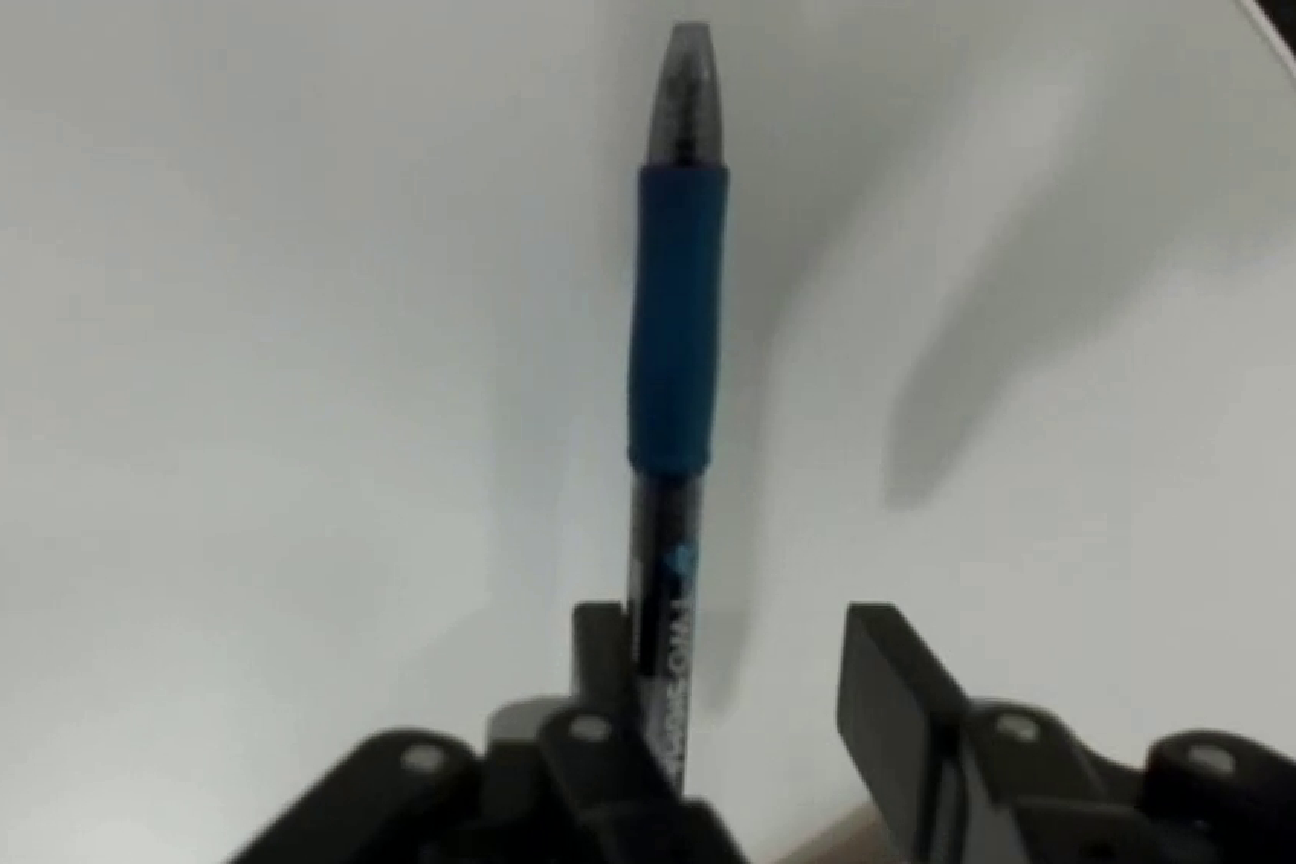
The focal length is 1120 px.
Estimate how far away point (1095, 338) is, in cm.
18.2
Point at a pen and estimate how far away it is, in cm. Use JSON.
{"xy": [686, 180], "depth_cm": 15.2}
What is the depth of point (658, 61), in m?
0.160
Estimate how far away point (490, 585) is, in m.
0.192
